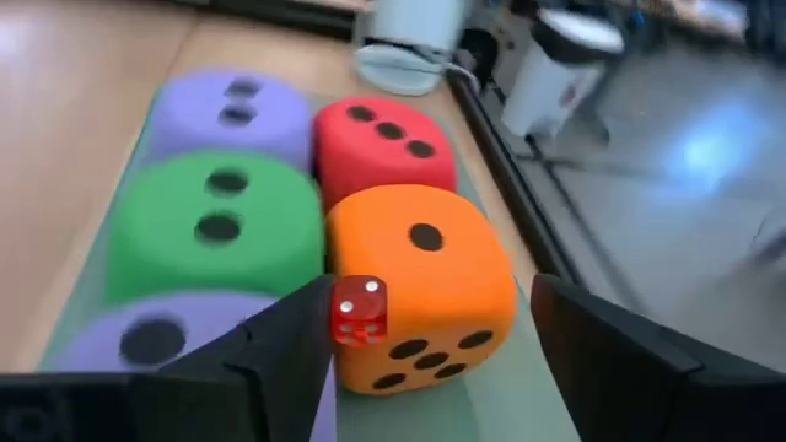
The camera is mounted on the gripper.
Sweeping across the image from its left edge, which of the tiny red translucent die at column 359, row 306 or the purple die at column 225, row 111 would the gripper draw level with first?
The purple die
If the image is given a quarter turn counterclockwise, would the purple die at column 225, row 111 end up below or above the tiny red translucent die at column 359, row 306?
Below
If the photo is cropped starting at the lower edge, would the purple die at column 225, row 111 be removed before the tiny red translucent die at column 359, row 306?
No
Working up from the photo's lower edge, would the tiny red translucent die at column 359, row 306 be met sooner than the orange die at column 413, row 238?
Yes
If the camera moved only as far as the tiny red translucent die at column 359, row 306 is away, would it still fall short of the orange die at column 413, row 238?
Yes
